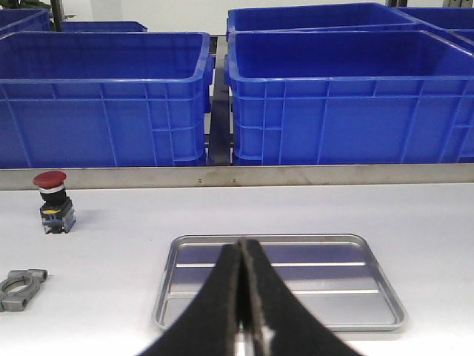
1. Pushing it toward the image centre, which direction does the grey metal clamp go: right or left?
right
2. Does the grey metal clamp appear somewhere other than left of the photo's centre?
no
